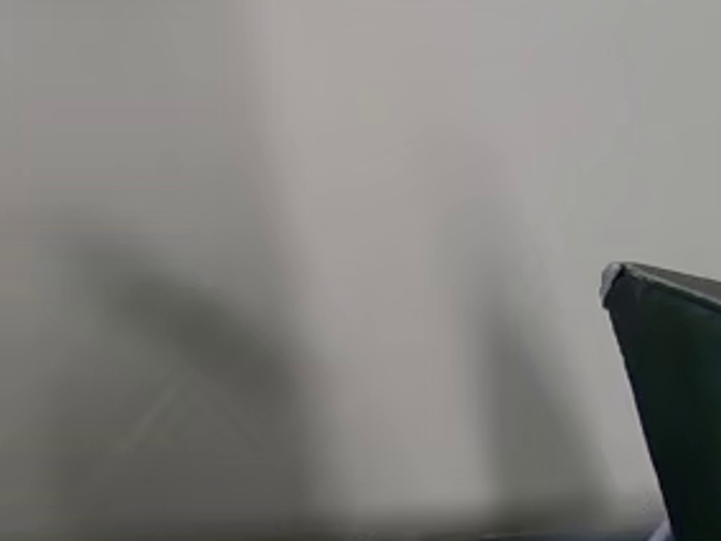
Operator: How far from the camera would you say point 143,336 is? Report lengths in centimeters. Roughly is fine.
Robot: about 12 cm
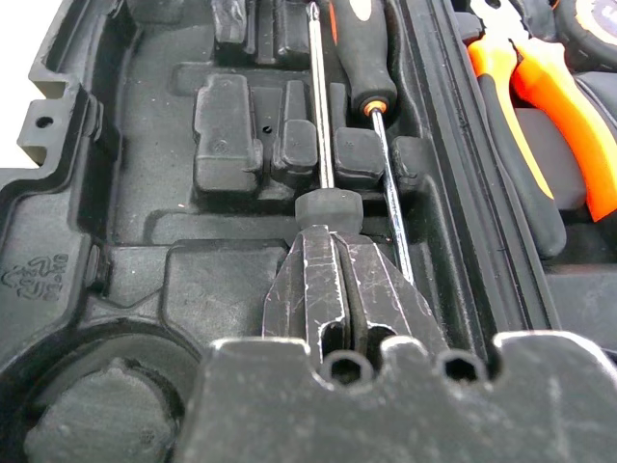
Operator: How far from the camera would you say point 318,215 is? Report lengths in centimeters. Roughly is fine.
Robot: about 10 cm
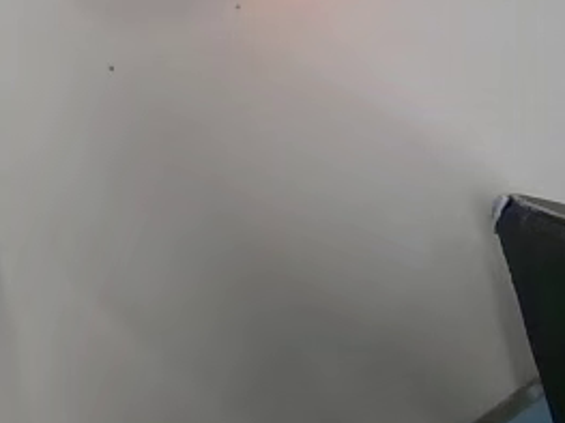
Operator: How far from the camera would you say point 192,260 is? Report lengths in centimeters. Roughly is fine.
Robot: about 11 cm
